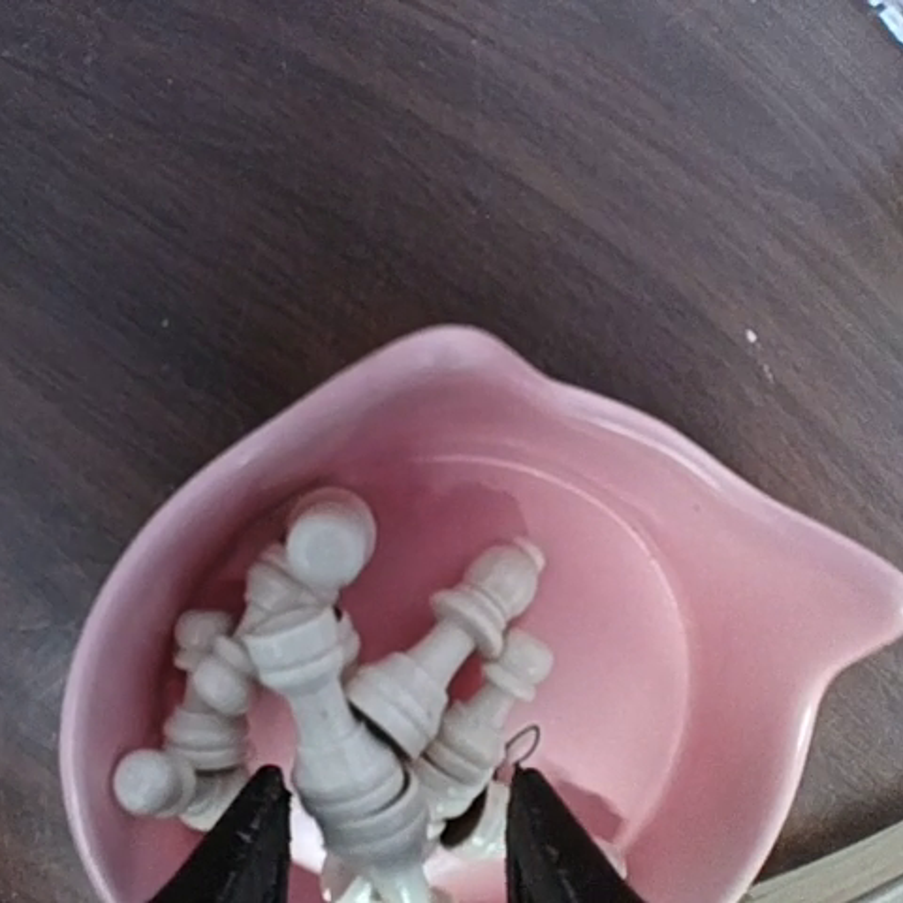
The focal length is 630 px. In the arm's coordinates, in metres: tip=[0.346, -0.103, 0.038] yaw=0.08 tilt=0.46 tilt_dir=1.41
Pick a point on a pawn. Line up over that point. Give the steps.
Pawn: pixel (399, 691)
Where the gripper would land: (400, 799)
Offset right in the picture ~ 0.000 m
Offset up in the picture ~ 0.019 m
Picture right, in the arm's axes = (cos(yaw), sin(yaw)) = (cos(0.08), sin(0.08)) = (0.997, 0.080)
Picture up, in the arm's axes = (-sin(yaw), cos(yaw)) = (-0.080, 0.997)
Move = offset right * picture right + offset up * picture up = 0.000 * (0.997, 0.080) + 0.019 * (-0.080, 0.997) = (-0.002, 0.019) m
New position = tip + move = (0.346, -0.103) + (-0.002, 0.019) = (0.344, -0.084) m
Length of the move = sqrt((-0.002)**2 + 0.019**2) = 0.019 m
Already lined up (within 0.02 m)? 0.019 < 0.02, so yes
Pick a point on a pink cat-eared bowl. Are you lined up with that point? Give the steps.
Pink cat-eared bowl: pixel (700, 612)
Where the gripper would land: (400, 799)
Offset right in the picture ~ 0.057 m
Offset up in the picture ~ 0.027 m
Picture right, in the arm's axes = (cos(yaw), sin(yaw)) = (cos(0.08), sin(0.08)) = (0.997, 0.080)
Picture up, in the arm's axes = (-sin(yaw), cos(yaw)) = (-0.080, 0.997)
Move = offset right * picture right + offset up * picture up = 0.057 * (0.997, 0.080) + 0.027 * (-0.080, 0.997) = (0.055, 0.031) m
New position = tip + move = (0.346, -0.103) + (0.055, 0.031) = (0.401, -0.072) m
Length of the move = sqrt(0.055**2 + 0.031**2) = 0.063 m
Lined up (within 0.02 m)? 0.063 >= 0.02, so no
